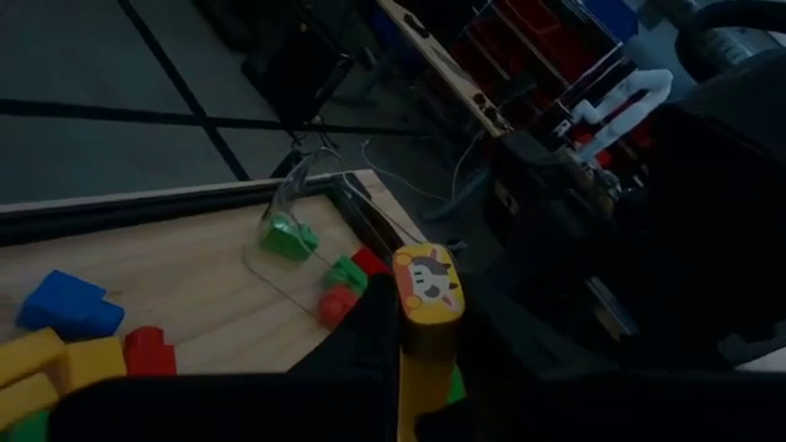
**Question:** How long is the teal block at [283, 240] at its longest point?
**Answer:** 6.4 cm.

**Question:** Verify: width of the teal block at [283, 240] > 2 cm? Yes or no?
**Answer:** Yes.

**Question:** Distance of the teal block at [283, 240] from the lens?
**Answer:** 48.6 cm.

